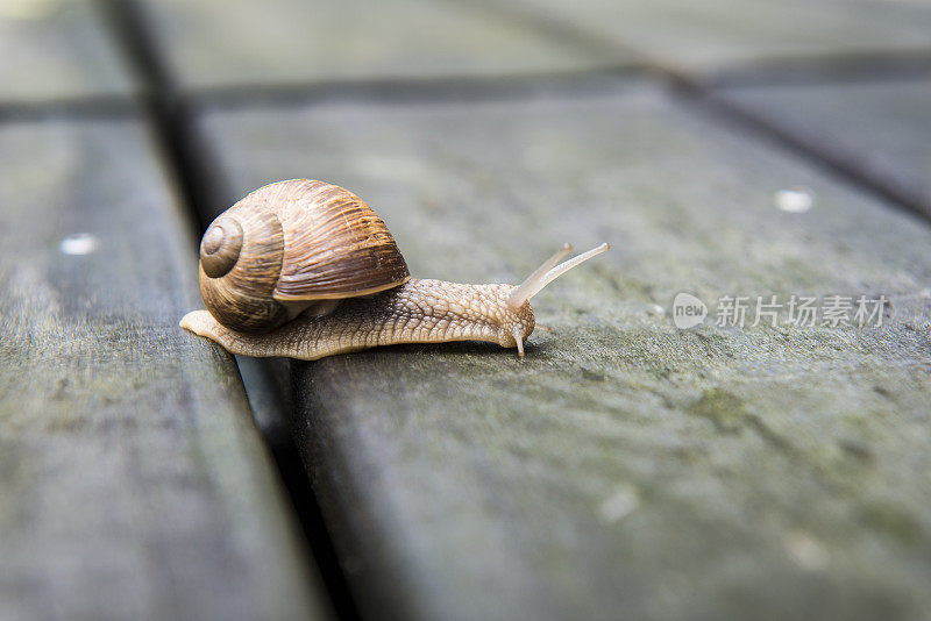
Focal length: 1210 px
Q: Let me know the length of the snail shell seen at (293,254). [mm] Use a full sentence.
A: The overall length of the snail shell seen at (293,254) works out to 36 millimetres.
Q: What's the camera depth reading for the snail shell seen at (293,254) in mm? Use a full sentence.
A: The camera is separated from the snail shell seen at (293,254) by 226 millimetres.
